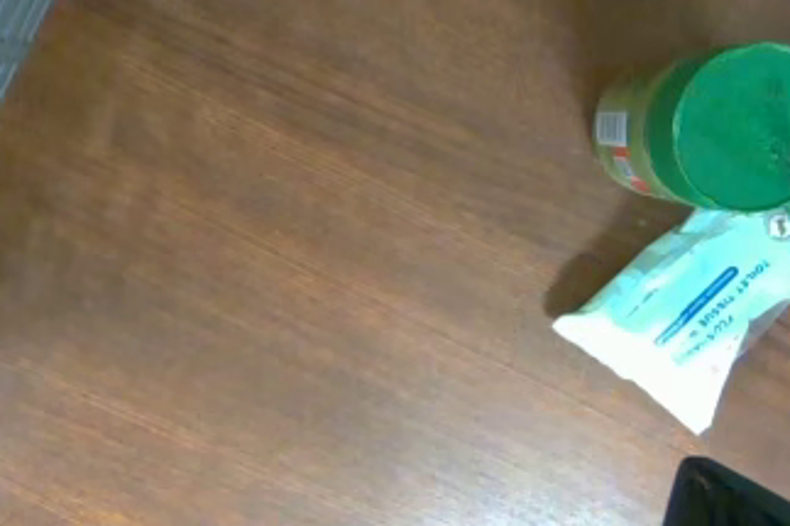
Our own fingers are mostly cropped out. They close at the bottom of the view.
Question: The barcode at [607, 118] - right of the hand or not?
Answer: yes

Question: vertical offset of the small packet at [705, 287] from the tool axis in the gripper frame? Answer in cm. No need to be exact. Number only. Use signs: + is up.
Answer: -11

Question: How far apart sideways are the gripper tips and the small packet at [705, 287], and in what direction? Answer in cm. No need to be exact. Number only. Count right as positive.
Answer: +19

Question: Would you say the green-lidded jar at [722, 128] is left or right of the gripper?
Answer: right

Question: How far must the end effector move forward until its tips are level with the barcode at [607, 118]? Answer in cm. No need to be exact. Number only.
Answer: 28

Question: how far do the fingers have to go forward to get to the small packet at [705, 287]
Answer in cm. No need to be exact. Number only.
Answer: 24

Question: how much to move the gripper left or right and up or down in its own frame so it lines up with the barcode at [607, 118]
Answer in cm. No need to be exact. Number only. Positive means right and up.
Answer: (+15, -4)

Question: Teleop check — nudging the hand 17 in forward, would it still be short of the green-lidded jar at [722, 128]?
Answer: no

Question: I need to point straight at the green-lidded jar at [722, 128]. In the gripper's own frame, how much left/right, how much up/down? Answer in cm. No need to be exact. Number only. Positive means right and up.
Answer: (+17, -3)

